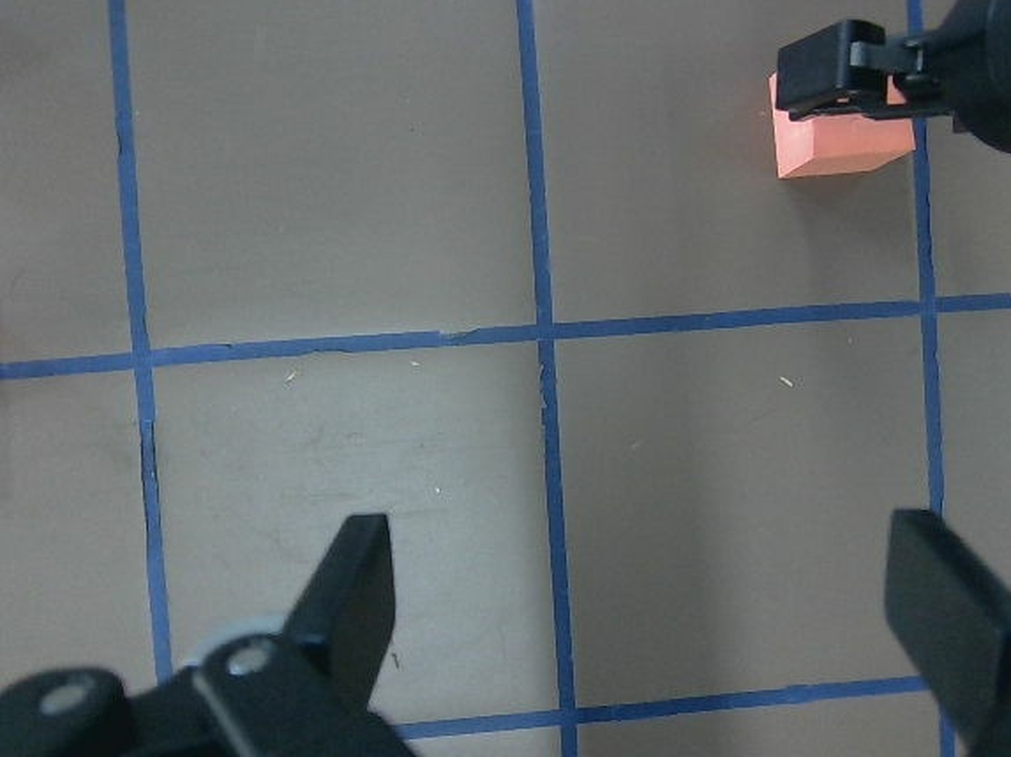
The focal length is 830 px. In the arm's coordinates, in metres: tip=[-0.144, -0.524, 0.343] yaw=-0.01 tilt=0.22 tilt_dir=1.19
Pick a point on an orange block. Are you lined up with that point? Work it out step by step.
Orange block: pixel (821, 143)
Spot straight below the gripper: (566, 395)
Gap right in the picture ≈ 0.139 m
Gap up in the picture ≈ 0.140 m
Picture right, in the arm's axes = (cos(yaw), sin(yaw)) = (cos(-0.01), sin(-0.01)) = (1.000, -0.010)
Picture up, in the arm's axes = (-sin(yaw), cos(yaw)) = (0.010, 1.000)
Move = gap right * picture right + gap up * picture up = 0.139 * (1.000, -0.010) + 0.140 * (0.010, 1.000) = (0.140, 0.139) m
Goal = tip + move = (-0.144, -0.524) + (0.140, 0.139) = (-0.004, -0.385) m
Length of the move = sqrt(0.140^2 + 0.139^2) = 0.197 m
Lined up (within 0.02 m)? 0.197 >= 0.02, so no
